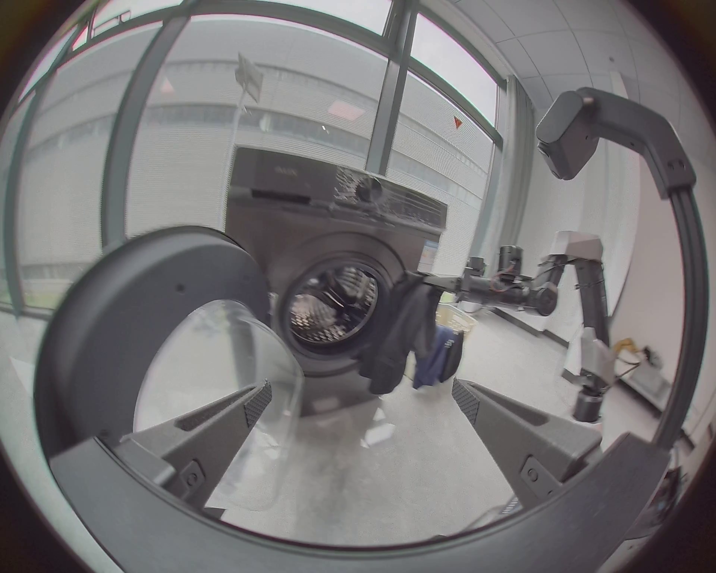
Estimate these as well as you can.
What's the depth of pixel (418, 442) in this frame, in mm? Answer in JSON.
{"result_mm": 616}
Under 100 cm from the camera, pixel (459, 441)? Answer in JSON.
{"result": true}
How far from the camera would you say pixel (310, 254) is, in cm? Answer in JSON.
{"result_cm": 43.2}
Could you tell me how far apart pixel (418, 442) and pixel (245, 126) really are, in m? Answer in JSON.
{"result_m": 1.697}
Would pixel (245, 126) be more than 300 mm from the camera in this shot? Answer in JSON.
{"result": true}
